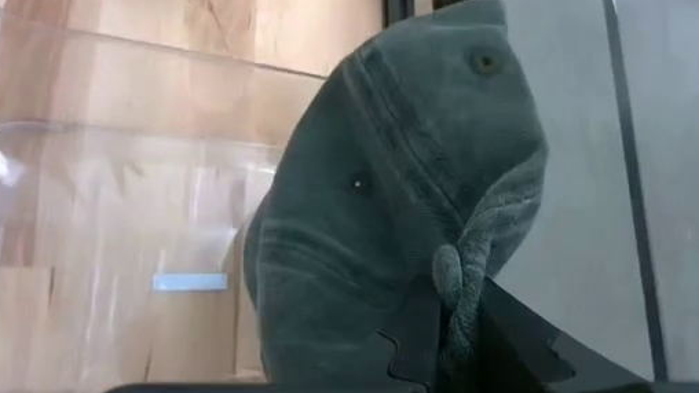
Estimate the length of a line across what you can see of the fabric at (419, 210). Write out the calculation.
Actual size ≈ 7.0 cm
Opposite edges: (278, 166), (519, 241)
Size in the image = sqrt((519 - 278)^2 + (241 - 166)^2) = 252 px
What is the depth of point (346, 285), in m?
0.114
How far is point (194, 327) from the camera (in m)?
0.252
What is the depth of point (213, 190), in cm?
27.1
